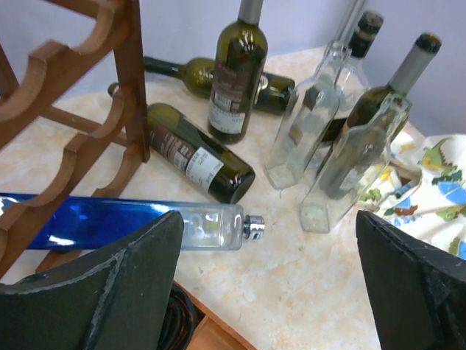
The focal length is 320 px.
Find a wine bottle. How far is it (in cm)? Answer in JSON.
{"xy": [242, 42], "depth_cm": 43.8}
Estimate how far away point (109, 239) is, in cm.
36.5
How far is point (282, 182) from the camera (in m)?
0.560
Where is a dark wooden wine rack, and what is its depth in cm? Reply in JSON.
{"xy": [59, 63], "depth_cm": 25.9}
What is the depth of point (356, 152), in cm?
38.6
